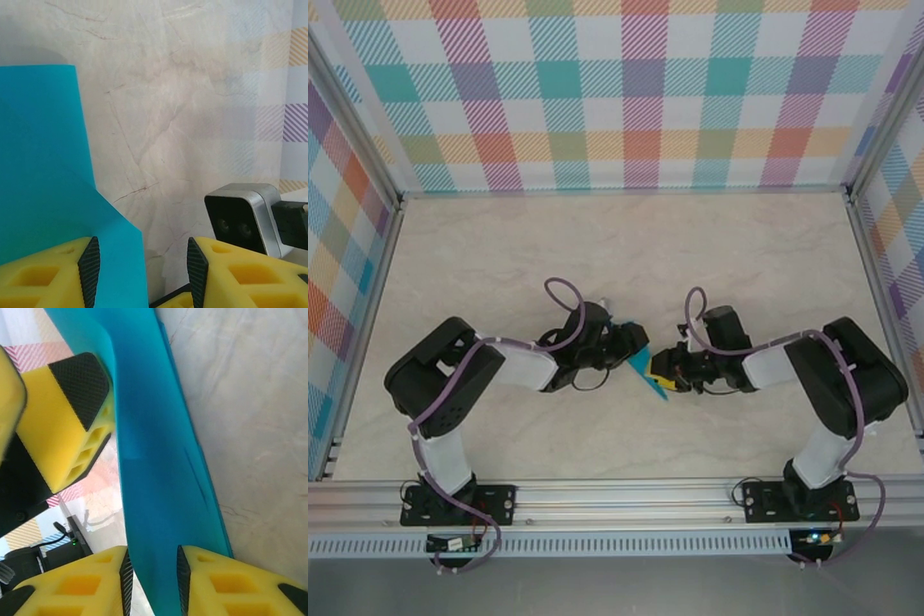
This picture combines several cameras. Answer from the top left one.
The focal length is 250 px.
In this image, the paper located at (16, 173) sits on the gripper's left.
